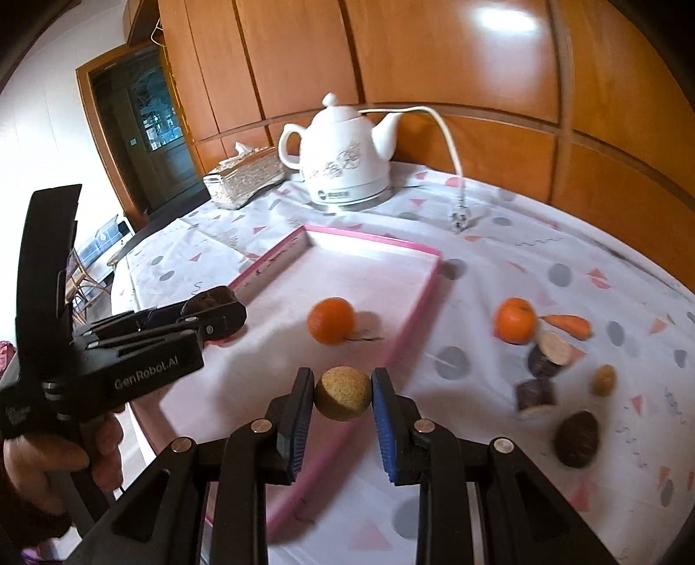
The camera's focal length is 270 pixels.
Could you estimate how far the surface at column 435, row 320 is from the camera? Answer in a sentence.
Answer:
The estimated depth of the surface at column 435, row 320 from the camera is 9.1in.
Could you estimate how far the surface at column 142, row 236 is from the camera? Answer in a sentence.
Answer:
The estimated depth of the surface at column 142, row 236 from the camera is 24.8in.
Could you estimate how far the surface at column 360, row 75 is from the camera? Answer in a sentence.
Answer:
The estimated depth of the surface at column 360, row 75 from the camera is 15.5in.
